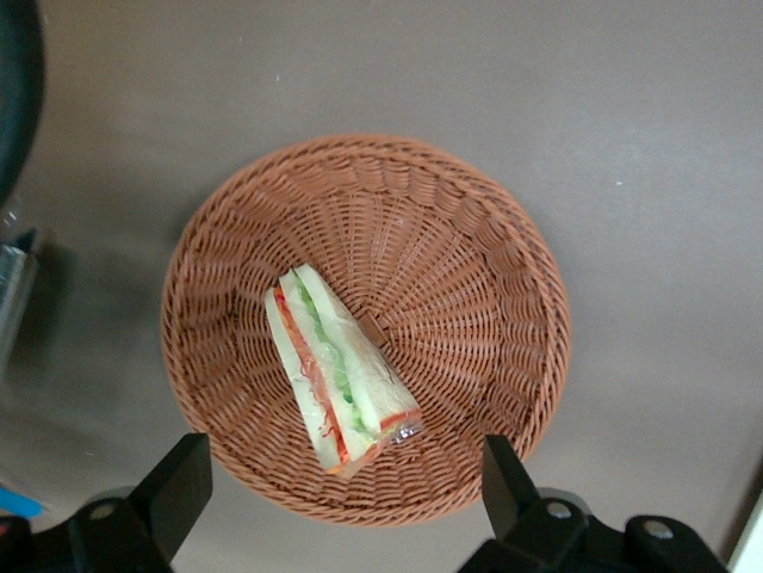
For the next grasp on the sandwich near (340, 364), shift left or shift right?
Left, that's it.
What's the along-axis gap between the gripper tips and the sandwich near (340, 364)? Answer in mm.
131 mm ahead.
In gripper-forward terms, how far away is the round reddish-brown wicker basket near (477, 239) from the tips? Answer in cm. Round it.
19 cm or so.
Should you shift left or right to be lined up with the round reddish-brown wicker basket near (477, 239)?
Right.
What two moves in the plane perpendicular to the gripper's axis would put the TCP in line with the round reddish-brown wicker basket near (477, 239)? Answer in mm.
It's 81 mm right and 61 mm up.
